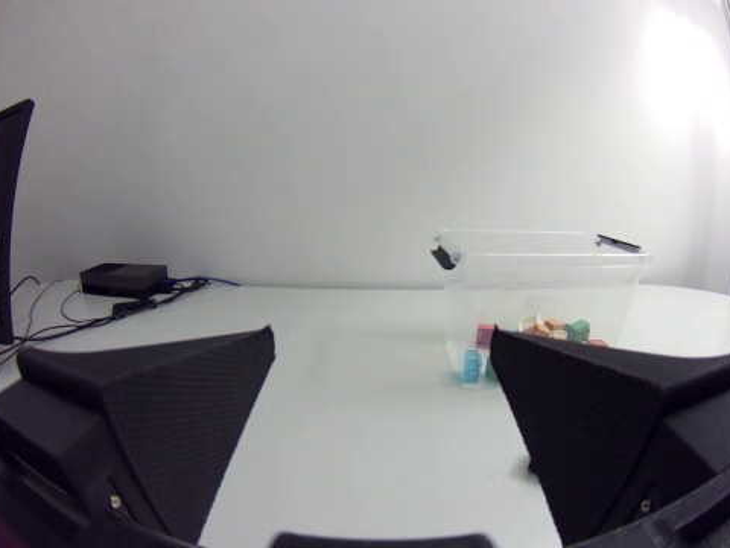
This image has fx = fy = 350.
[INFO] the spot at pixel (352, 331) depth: 586 millimetres
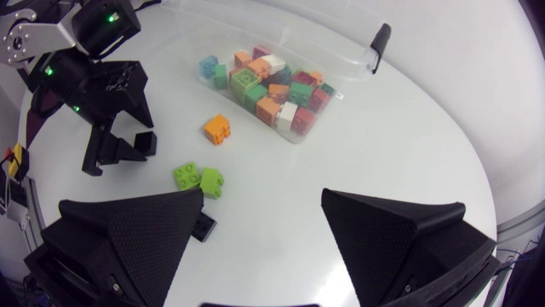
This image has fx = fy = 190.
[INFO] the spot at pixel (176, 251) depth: 69 millimetres
